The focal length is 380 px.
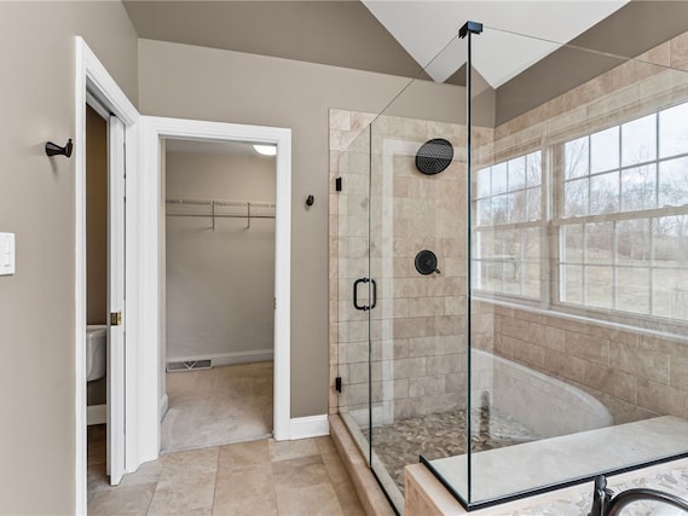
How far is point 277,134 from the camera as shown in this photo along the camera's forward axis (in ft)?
8.14

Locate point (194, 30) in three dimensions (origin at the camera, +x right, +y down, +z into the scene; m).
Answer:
(-0.89, -1.35, 2.27)

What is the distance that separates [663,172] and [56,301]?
263 cm

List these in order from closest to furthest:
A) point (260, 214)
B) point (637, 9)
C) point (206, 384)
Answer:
point (637, 9)
point (206, 384)
point (260, 214)

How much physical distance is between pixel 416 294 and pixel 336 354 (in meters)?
0.76

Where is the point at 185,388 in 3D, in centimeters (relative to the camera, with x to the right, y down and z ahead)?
(-145, 120, 351)

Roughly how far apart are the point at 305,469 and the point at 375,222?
4.91 ft

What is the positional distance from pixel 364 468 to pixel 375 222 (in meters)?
1.36

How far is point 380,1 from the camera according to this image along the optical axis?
88.4 inches

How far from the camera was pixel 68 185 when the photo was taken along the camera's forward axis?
4.71ft

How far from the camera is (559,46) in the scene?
6.15ft

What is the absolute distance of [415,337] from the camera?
7.34 feet

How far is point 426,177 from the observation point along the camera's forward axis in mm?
2176

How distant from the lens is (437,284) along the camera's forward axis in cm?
210

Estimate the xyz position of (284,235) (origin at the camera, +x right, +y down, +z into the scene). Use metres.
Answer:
(-0.39, -0.15, 2.50)

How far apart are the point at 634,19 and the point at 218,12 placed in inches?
88.4

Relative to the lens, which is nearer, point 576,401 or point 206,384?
point 576,401

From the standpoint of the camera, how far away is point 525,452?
144 centimetres

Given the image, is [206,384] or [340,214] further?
[206,384]

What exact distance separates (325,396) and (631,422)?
1740 millimetres

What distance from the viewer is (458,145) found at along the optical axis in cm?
176

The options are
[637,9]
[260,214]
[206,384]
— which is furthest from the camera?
[260,214]

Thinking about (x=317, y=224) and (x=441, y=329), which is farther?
(x=317, y=224)
